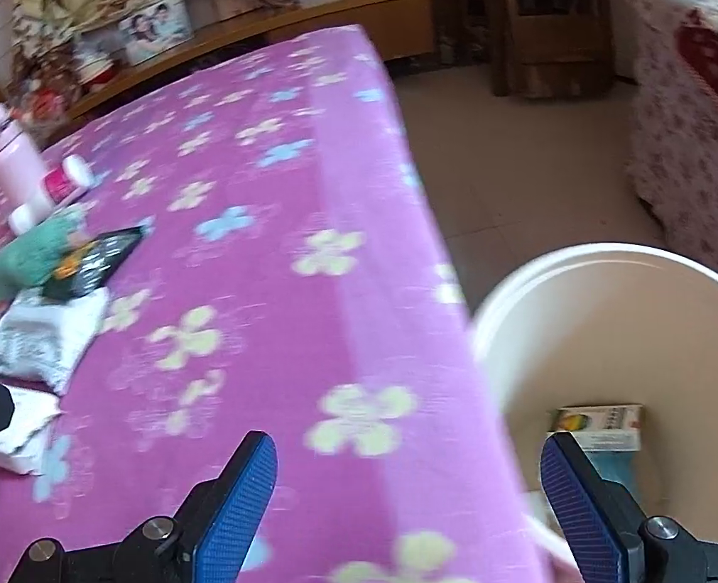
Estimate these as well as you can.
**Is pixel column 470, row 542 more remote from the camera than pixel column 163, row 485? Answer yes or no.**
no

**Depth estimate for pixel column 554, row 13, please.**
approx. 115.2 centimetres

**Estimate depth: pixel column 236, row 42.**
approx. 126.0 centimetres

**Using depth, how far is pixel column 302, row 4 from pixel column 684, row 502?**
approx. 160.4 centimetres

